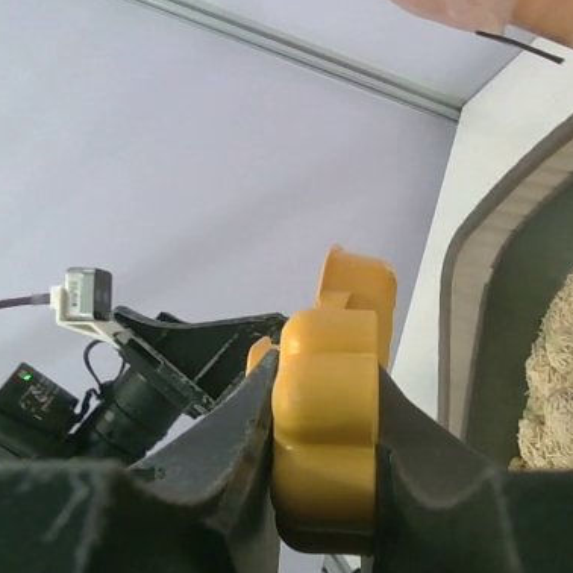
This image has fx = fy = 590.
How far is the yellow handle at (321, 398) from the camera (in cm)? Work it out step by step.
True size ≈ 1.7 cm
Edge pixels: (271, 394), (377, 404)
Apparent size = √((377 − 271)² + (404 − 394)²) = 106 px
Depth = focal length × true size ÷ apparent size = 590 × 1.7 ÷ 106 = 9.5 cm
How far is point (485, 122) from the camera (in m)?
0.815
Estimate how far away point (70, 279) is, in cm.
45.0
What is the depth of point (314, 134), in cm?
95.9
